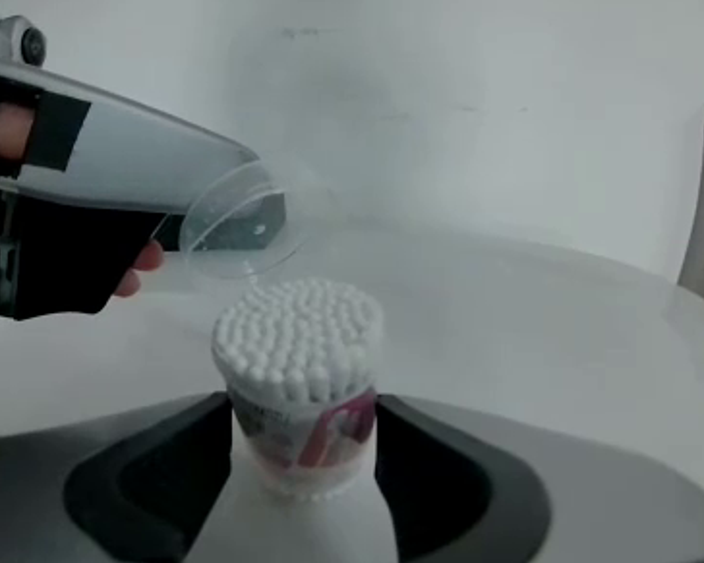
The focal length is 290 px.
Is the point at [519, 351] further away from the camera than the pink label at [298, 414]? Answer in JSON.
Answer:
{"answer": true}
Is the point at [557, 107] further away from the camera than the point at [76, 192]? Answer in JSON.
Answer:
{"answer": true}
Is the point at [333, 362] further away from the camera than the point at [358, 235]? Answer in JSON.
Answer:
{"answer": false}
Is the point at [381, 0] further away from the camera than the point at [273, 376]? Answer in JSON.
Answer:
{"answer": true}
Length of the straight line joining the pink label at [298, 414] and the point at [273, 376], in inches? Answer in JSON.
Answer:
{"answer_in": 0.6}
